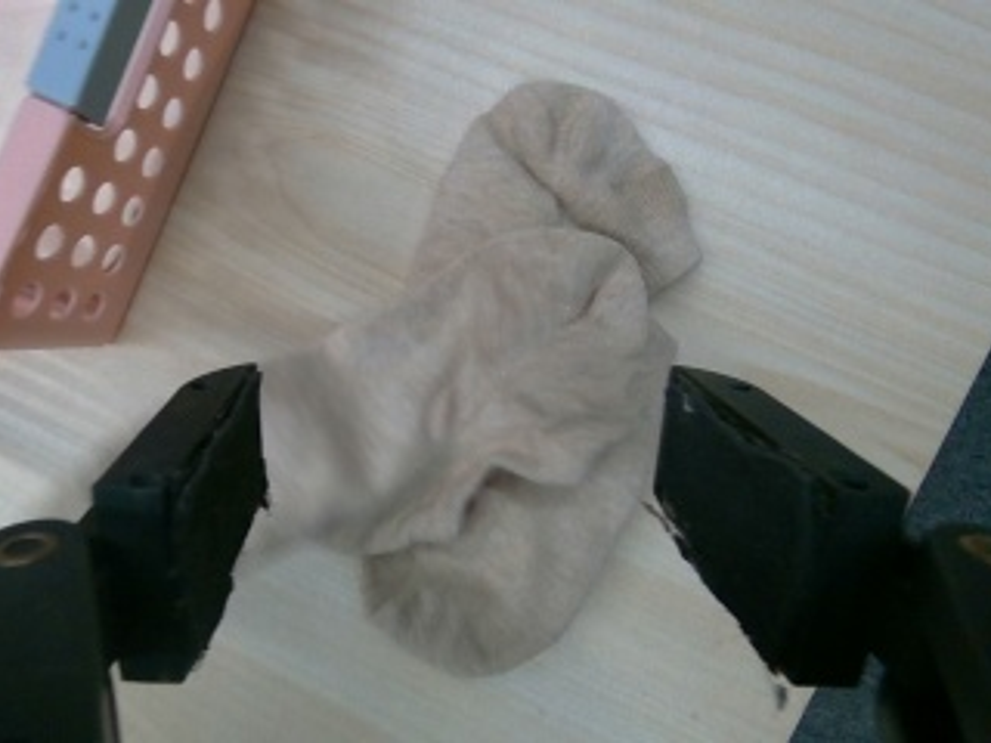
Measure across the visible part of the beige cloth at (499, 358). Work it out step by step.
True span: about 15.5 cm
Endpoints: (363, 582), (636, 135)
Span in the image = sqrt((636 - 363)^2 + (582 - 135)^2) = 524 px
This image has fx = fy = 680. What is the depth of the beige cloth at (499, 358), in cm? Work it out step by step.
Depth = focal length * true span / span in the image = 680 * 15.5 / 524 = 20.1 cm
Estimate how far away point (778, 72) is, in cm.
19.2
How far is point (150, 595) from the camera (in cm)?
7.0
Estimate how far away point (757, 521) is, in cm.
7.6
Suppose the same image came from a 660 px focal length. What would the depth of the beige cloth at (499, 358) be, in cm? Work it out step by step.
Depth = focal length * true span / span in the image = 660 * 15.5 / 524 = 19.5 cm
